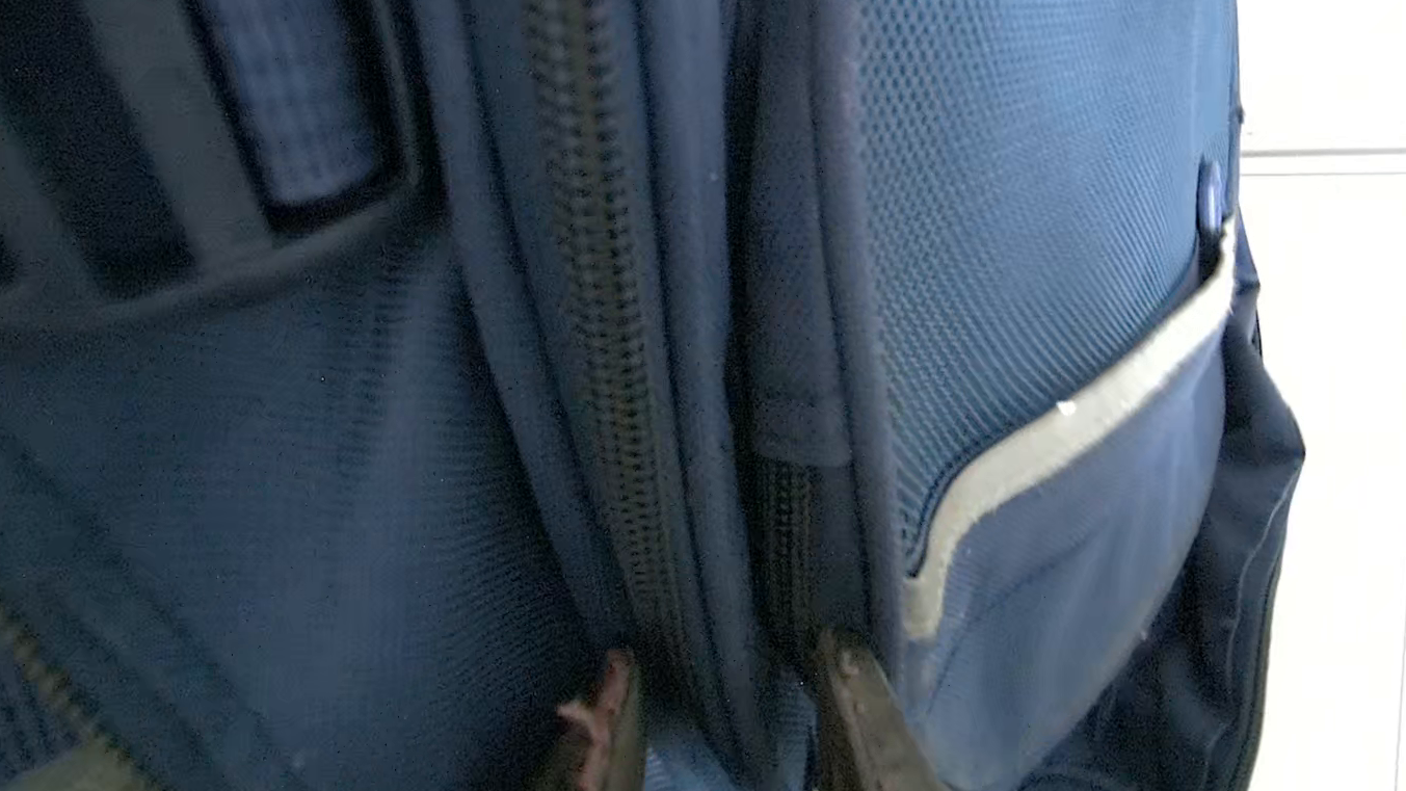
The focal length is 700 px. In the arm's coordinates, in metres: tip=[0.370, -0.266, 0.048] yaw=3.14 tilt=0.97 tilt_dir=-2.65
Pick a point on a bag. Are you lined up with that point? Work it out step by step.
Bag: at (657, 201)
Going straight down, the gripper lands at: (729, 697)
Error right in the image: about -0.017 m
Error up in the image: about 0.061 m
Image right, in the arm's axes = (cos(yaw), sin(yaw)) = (cos(3.14), sin(3.14)) = (-1.000, 0.002)
Image up, in the arm's axes = (-sin(yaw), cos(yaw)) = (-0.002, -1.000)
Move = error right * image right + error up * image up = -0.017 * (-1.000, 0.002) + 0.061 * (-0.002, -1.000) = (0.017, -0.061) m
New position = tip + move = (0.370, -0.266) + (0.017, -0.061) = (0.387, -0.327) m
Length of the move = sqrt(0.017^2 + (-0.061)^2) = 0.063 m
Lined up (within 0.02 m)? 0.063 >= 0.02, so no
